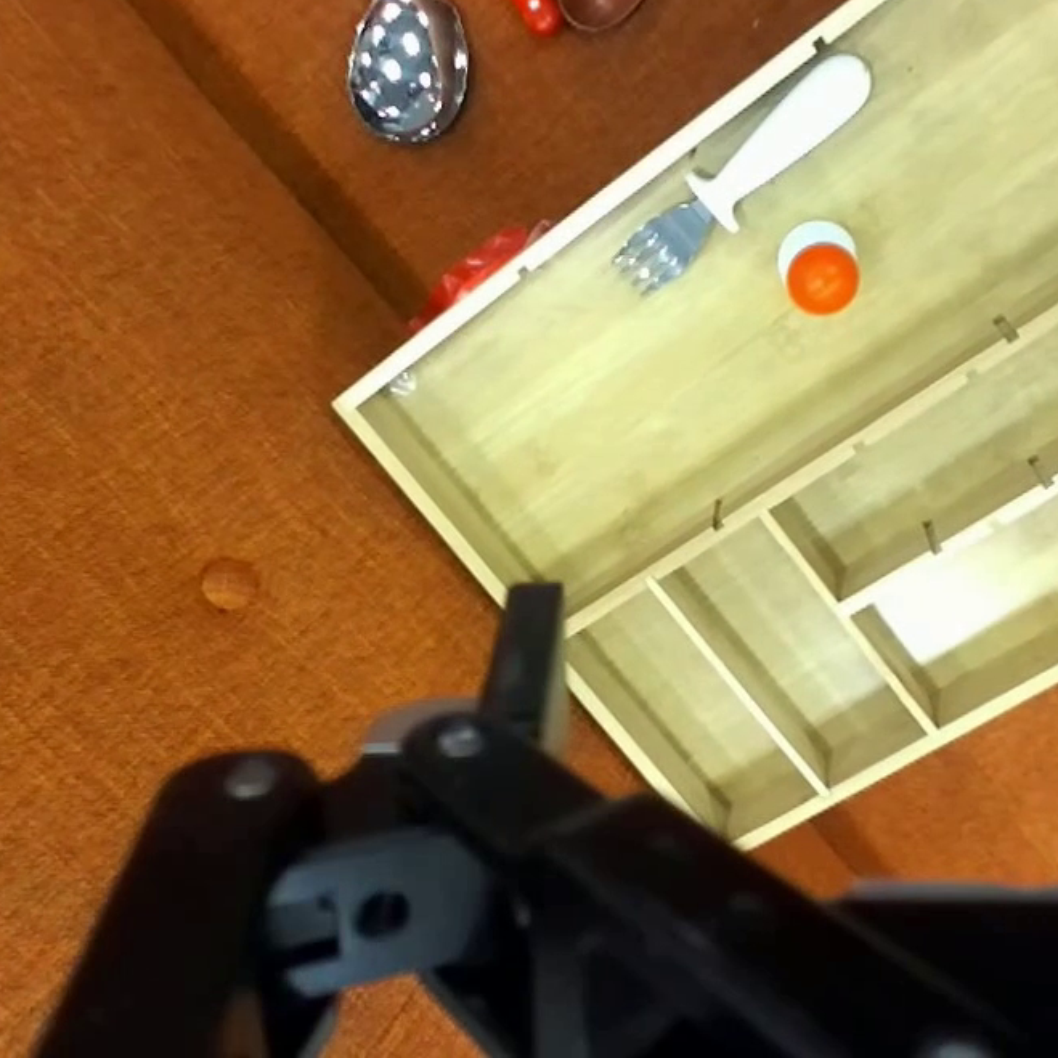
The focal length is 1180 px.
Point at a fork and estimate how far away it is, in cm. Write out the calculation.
Location: (834, 89)
Endpoints: (632, 282), (860, 57)
Span in pixels = sqrt((860 - 632)**2 + (282 - 57)**2) = 320 px
Real span ~ 13.6 cm
Depth = focal length * real span / span in pixels = 1180 * 13.6 / 320 = 50.1 cm
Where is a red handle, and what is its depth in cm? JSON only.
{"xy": [533, 12], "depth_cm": 60.2}
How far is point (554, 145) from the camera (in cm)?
64.1
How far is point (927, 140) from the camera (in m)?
0.50
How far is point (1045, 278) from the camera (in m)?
0.51
